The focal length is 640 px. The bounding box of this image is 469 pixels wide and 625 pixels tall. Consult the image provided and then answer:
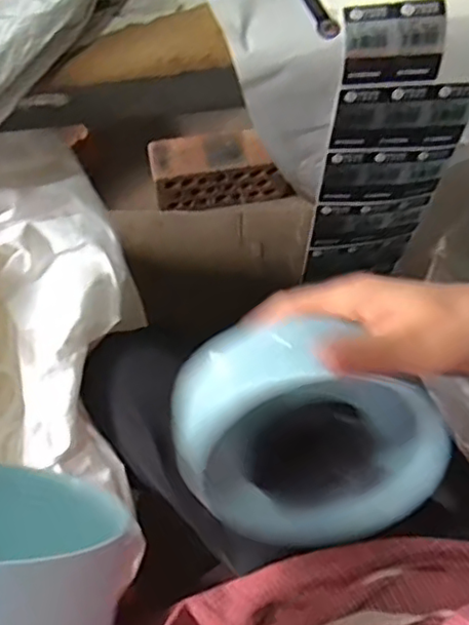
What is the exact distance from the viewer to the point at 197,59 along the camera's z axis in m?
0.42

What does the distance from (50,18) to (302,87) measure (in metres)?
0.17

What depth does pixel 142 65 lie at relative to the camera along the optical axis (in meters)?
0.42

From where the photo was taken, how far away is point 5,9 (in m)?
0.38

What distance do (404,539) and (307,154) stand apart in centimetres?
29.1

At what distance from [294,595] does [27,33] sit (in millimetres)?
399

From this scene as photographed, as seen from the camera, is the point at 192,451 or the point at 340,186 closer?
the point at 192,451

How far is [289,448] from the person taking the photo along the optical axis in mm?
343

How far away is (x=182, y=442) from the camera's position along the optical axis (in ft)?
1.09

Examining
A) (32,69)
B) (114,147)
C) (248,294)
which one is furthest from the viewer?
(114,147)

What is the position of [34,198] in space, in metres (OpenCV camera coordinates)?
(-0.146, -0.083, 0.455)

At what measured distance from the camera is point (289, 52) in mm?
426

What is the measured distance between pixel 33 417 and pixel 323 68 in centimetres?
33.0

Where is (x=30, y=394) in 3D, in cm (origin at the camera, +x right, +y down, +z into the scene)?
(-15.6, 6.3, 47.7)

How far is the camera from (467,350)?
0.30 m

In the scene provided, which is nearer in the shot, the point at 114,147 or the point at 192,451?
the point at 192,451

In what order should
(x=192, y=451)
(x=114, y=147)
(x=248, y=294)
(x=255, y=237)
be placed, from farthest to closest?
(x=114, y=147)
(x=255, y=237)
(x=248, y=294)
(x=192, y=451)

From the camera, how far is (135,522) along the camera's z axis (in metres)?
0.49

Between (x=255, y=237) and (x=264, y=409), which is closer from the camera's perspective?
(x=264, y=409)

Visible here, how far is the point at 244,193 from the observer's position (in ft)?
3.86

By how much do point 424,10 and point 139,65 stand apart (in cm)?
19.2

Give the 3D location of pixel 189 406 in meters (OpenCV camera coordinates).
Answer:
(-0.025, 0.051, 0.341)

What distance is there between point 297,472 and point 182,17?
30.2 cm
